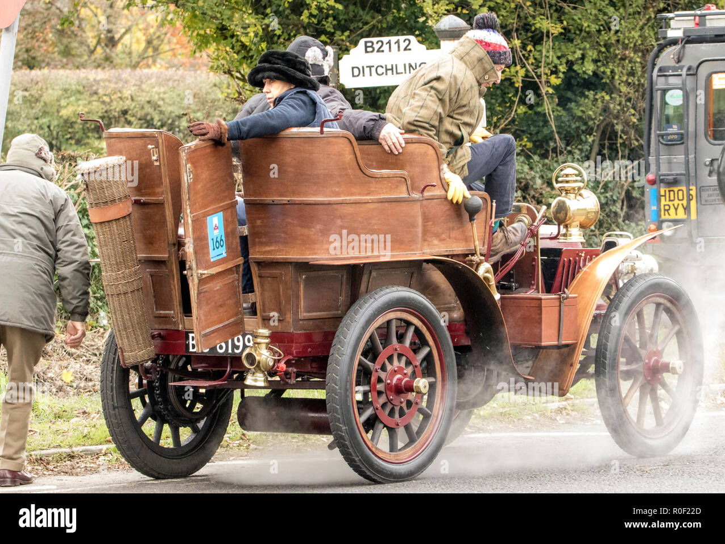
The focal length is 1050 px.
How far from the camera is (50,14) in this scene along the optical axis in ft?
81.0

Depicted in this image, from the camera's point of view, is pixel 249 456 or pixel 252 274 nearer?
pixel 252 274

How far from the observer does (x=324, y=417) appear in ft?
17.8

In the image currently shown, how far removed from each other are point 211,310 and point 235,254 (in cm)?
34

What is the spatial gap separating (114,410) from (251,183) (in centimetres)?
153

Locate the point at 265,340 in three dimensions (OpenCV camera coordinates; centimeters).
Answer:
(-46, 33, 500)

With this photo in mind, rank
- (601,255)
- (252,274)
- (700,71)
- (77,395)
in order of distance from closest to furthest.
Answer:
(252,274)
(601,255)
(77,395)
(700,71)

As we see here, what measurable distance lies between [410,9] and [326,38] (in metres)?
0.99

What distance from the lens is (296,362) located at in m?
5.30

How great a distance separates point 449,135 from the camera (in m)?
5.89

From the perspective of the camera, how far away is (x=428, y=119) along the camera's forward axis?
5.74 metres

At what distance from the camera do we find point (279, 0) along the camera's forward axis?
37.0ft

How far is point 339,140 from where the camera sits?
5023 mm

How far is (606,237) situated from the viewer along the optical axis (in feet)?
24.4

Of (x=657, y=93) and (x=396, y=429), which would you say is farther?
(x=657, y=93)

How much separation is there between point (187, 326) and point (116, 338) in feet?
1.19

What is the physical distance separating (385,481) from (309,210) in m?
1.38

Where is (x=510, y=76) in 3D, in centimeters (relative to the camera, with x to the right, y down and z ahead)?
(179, -237, 1271)

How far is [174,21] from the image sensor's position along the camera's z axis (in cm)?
1187

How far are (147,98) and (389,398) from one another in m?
14.8

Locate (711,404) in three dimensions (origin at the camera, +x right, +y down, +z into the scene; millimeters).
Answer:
(2834, 1073, 8523)

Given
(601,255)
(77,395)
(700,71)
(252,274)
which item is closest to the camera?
(252,274)

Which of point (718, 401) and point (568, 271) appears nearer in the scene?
point (568, 271)
